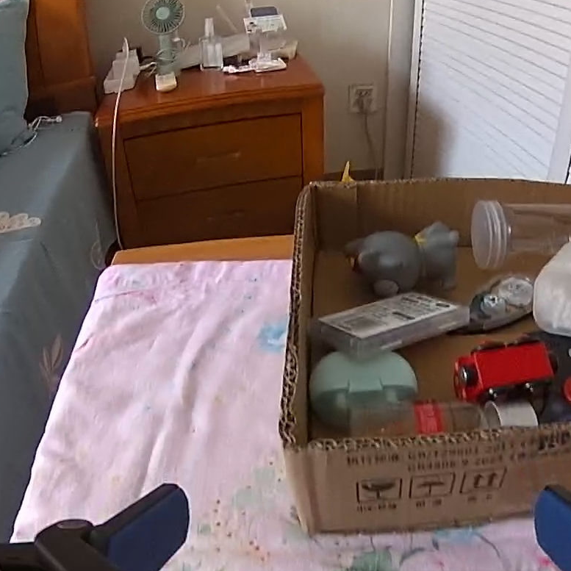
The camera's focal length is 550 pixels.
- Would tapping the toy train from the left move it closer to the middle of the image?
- No.
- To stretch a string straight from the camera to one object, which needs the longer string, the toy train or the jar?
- The jar.
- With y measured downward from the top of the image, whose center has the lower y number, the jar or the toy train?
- The jar.
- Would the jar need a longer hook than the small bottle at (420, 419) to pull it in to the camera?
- Yes.
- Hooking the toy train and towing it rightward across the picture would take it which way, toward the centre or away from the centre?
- Away from the centre.
